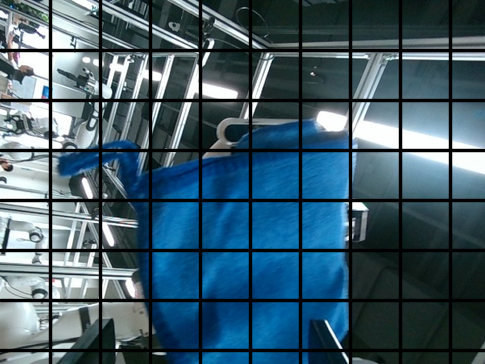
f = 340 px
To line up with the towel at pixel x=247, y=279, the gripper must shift right.
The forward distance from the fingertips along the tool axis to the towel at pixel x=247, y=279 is 10 mm.
